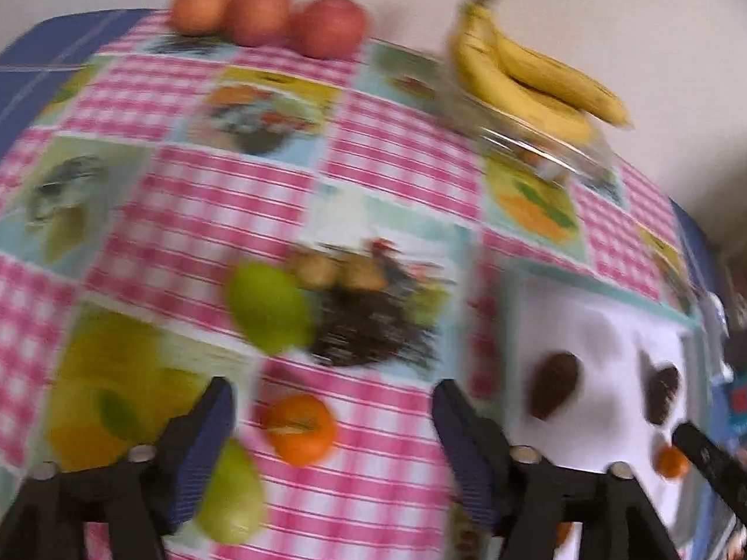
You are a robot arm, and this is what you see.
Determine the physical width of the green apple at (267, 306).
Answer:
About 2.1 inches.
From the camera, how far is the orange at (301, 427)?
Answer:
About 6.0 inches.
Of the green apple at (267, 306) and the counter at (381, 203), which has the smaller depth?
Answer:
The green apple.
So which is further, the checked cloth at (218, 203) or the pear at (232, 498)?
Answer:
The checked cloth.
